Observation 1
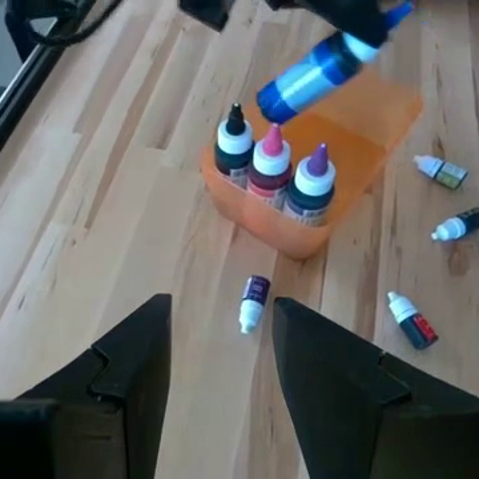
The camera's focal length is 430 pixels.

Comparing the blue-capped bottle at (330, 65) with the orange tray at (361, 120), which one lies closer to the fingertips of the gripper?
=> The blue-capped bottle.
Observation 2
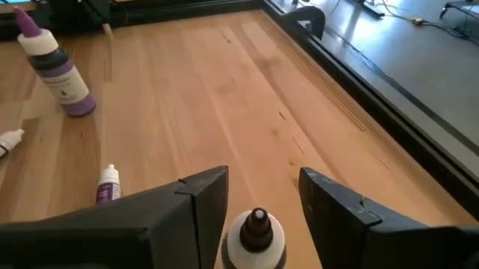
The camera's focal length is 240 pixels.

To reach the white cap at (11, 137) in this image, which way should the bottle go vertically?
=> Down.
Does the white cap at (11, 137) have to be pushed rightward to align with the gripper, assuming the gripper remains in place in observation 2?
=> Yep.
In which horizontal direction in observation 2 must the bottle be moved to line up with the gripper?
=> Right.
